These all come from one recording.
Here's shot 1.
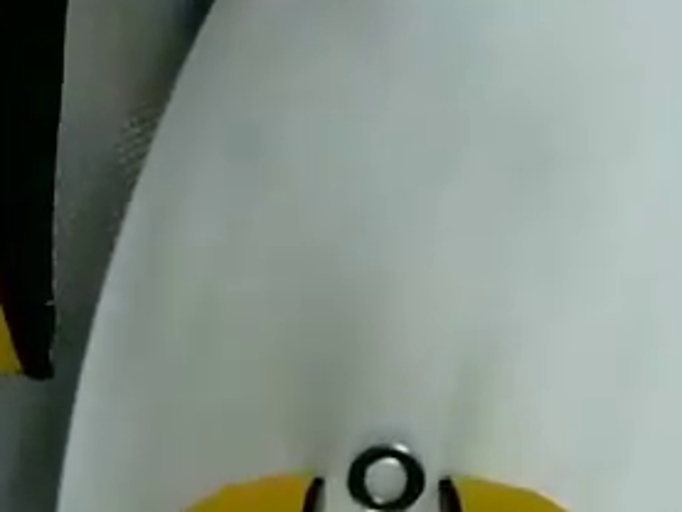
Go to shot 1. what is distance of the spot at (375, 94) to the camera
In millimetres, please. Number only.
141
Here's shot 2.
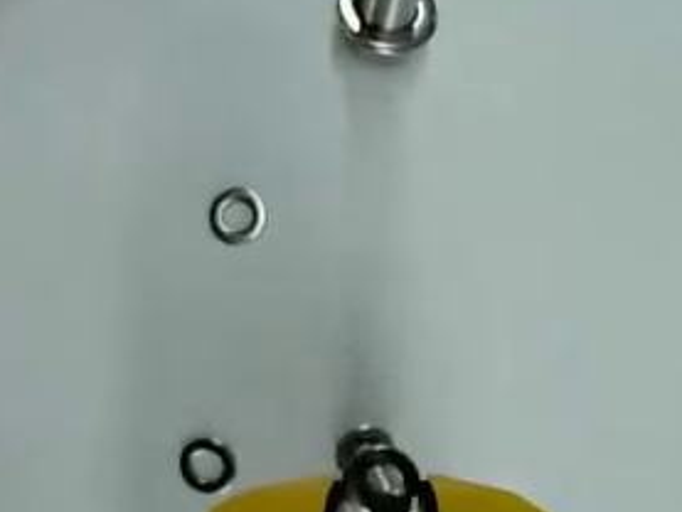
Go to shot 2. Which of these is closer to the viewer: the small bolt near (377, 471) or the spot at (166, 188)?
small bolt near (377, 471)
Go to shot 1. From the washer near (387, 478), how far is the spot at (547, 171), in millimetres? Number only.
91
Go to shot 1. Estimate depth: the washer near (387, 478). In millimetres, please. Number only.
123
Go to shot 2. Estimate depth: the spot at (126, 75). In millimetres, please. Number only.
181
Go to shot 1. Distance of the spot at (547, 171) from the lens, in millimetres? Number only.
133
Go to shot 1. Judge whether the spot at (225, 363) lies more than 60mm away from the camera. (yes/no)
yes
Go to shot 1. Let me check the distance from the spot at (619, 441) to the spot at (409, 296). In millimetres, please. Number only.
70
